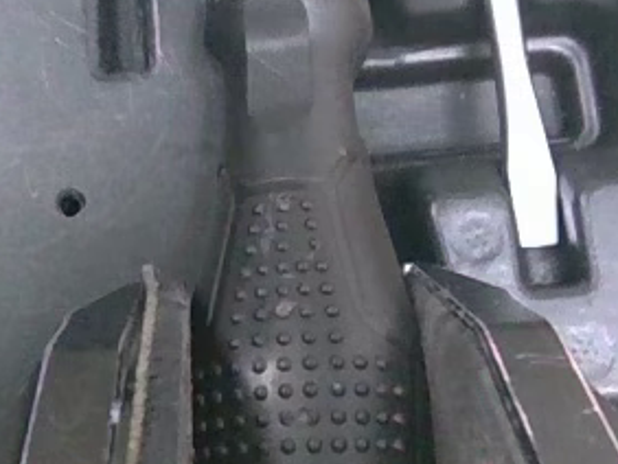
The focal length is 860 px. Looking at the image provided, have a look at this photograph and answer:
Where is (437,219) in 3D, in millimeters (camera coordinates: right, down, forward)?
(15, -2, 108)

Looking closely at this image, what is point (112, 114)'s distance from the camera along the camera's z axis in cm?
10.7

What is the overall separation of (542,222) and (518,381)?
0.043 metres

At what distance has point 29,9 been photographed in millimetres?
108

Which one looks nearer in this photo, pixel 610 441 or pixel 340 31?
pixel 610 441

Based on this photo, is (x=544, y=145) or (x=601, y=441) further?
(x=544, y=145)

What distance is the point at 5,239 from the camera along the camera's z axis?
104 millimetres

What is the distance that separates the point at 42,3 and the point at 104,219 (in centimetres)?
3.0

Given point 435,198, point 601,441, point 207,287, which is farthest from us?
point 435,198

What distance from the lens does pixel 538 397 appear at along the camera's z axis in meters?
0.068

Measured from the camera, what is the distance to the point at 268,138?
0.283 ft

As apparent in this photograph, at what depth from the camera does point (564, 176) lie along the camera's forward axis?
11.2 centimetres

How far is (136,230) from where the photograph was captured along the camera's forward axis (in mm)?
105

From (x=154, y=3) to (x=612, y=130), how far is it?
0.063 meters

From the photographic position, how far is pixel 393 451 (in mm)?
80

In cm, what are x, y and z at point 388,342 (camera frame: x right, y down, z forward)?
(0.7, 1.0, 8.3)

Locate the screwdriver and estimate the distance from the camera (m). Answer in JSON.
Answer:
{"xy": [301, 401], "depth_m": 0.080}
